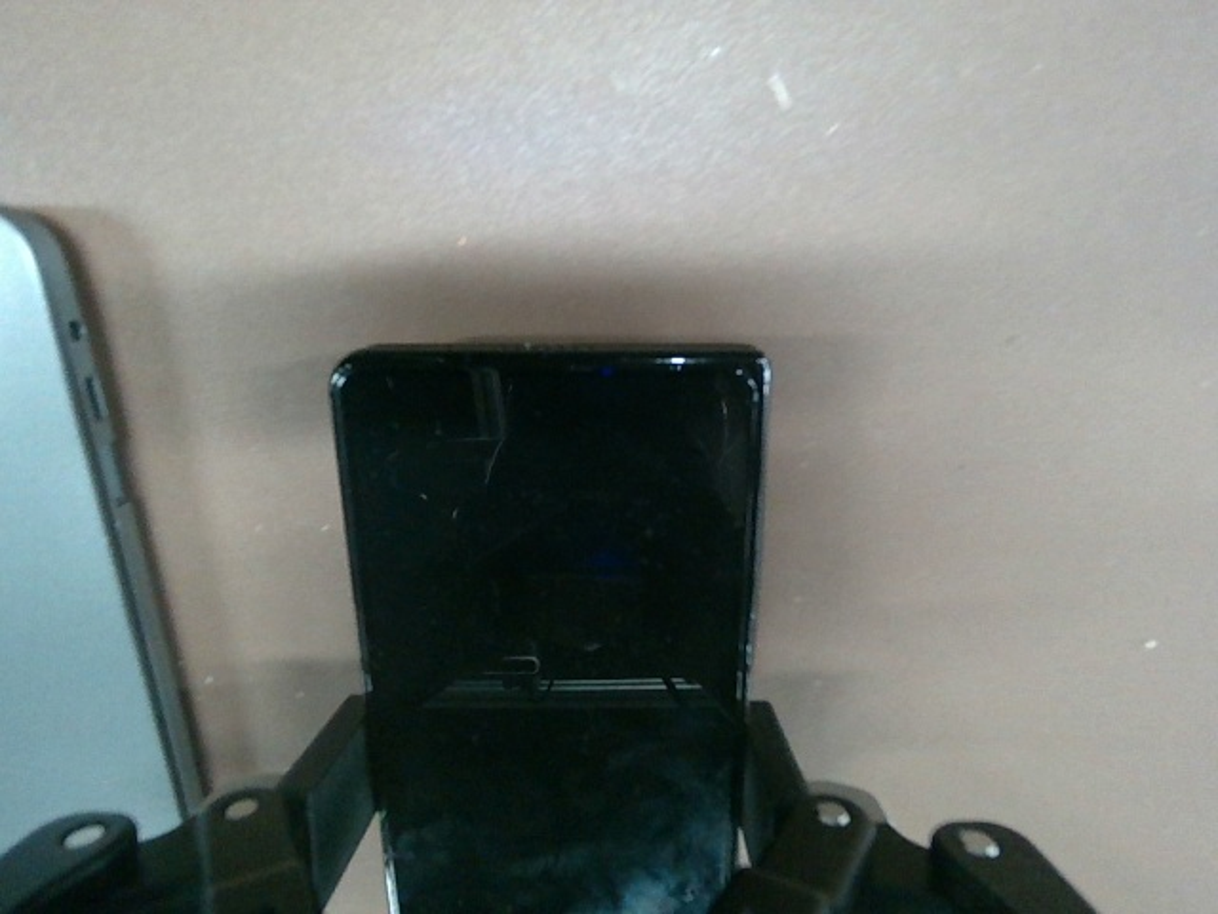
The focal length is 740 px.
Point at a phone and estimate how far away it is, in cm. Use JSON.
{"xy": [552, 503], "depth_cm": 12.4}
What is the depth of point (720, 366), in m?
0.12
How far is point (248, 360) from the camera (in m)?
0.14
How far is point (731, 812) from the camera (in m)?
0.14
